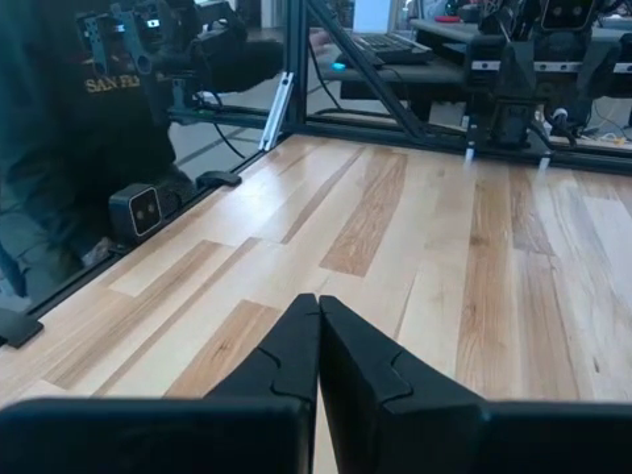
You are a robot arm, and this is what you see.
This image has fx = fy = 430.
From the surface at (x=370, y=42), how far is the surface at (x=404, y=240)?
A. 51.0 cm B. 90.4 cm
B
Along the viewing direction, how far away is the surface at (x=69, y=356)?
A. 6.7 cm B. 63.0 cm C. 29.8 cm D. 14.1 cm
C
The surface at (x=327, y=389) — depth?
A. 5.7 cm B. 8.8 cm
B
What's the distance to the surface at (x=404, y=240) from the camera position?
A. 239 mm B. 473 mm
B
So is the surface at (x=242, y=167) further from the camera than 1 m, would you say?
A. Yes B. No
B
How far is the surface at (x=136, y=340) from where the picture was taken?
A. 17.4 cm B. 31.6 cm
B
